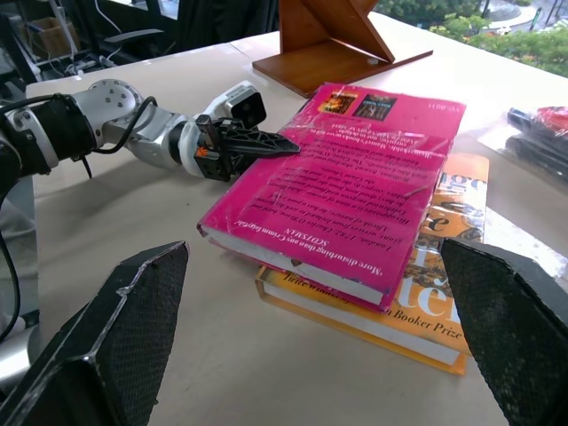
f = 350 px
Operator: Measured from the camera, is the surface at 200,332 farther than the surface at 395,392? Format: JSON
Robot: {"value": true}
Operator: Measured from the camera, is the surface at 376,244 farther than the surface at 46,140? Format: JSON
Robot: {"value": false}
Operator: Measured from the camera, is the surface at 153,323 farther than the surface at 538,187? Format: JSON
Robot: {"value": false}
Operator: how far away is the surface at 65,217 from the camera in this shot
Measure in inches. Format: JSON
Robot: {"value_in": 13.7}
